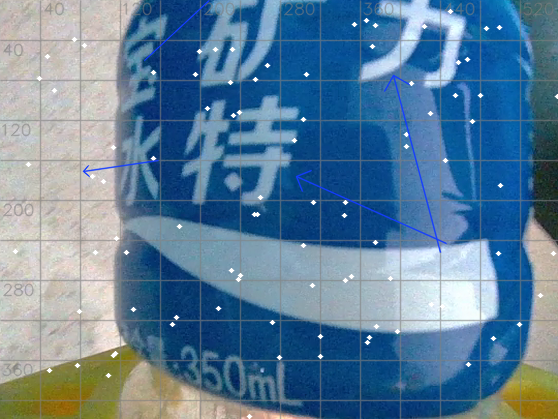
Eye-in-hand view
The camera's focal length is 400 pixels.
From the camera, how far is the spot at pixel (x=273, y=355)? 58 millimetres.
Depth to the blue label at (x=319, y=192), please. 57 millimetres.
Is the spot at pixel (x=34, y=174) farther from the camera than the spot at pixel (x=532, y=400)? Yes.
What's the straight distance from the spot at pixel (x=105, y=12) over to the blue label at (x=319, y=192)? 325 millimetres.
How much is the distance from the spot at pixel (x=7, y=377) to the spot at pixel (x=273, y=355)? 219 millimetres.
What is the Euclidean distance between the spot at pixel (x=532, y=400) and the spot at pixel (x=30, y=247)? 253 millimetres.
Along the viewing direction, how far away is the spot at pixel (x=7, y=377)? 211 millimetres.
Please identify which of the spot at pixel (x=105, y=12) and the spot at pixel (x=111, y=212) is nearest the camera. The spot at pixel (x=111, y=212).
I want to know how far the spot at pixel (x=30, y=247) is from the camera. 235 millimetres.
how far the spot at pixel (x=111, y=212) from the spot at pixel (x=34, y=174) 50 millimetres.
